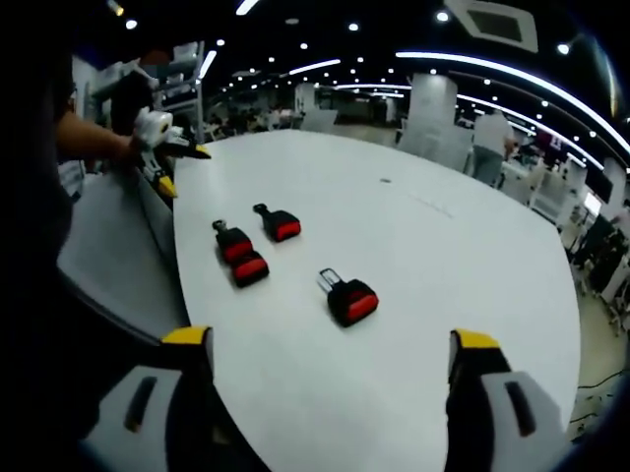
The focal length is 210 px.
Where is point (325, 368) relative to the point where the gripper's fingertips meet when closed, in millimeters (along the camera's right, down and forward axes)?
(-1, 68, 61)

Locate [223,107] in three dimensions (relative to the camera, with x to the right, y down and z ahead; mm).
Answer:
(-2558, -3512, 4169)

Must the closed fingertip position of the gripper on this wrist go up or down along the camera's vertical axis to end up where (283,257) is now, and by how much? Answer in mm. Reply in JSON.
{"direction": "up", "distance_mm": 38}

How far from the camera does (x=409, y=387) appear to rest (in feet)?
0.534

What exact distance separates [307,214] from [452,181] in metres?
0.698

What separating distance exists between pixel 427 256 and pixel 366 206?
0.200 meters

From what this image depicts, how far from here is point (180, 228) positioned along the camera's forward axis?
389 millimetres

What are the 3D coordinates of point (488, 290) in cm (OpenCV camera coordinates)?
(28.5, 8.3, 26.5)

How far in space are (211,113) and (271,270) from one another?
18.942 ft

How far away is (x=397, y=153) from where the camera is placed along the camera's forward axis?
3.530 ft

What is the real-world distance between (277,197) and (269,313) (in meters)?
0.340

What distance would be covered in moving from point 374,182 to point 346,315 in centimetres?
50.6

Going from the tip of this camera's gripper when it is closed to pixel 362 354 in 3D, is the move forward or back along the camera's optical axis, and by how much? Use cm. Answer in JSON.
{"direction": "forward", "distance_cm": 7.4}

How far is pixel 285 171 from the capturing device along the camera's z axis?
686mm

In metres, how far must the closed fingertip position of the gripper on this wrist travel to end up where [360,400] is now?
0.103

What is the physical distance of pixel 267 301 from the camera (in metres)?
0.255

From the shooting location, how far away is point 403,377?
174mm

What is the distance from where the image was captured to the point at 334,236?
37.7 cm

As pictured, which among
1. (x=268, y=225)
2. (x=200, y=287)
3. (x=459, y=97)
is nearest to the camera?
(x=200, y=287)

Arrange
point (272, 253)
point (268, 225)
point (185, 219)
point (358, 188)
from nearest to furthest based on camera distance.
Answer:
point (272, 253) → point (268, 225) → point (185, 219) → point (358, 188)

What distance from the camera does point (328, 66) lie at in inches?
165.61

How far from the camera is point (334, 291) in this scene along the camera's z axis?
23.8 cm

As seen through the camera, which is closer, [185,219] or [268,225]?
[268,225]

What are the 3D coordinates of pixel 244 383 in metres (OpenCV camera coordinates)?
(-0.078, 0.143, 0.165)

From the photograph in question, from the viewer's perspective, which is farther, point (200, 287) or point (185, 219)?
point (185, 219)

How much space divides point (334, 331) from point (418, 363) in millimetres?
106
